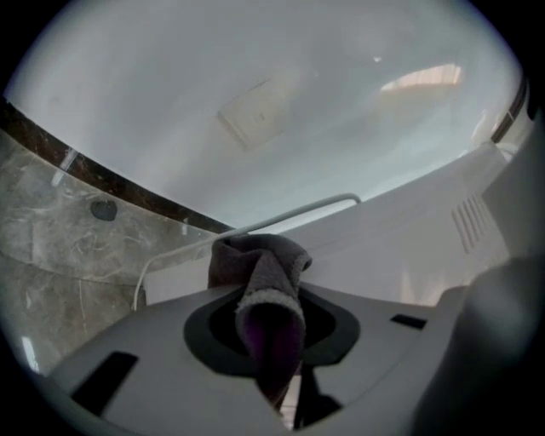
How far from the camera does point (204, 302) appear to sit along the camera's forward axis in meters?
0.06

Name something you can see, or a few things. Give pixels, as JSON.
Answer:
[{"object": "dark skirting strip", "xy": [51, 152]}, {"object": "thin white cable", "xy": [282, 213]}, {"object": "cloth", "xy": [266, 285]}]

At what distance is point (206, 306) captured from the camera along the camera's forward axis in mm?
58

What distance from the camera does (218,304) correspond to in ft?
0.20
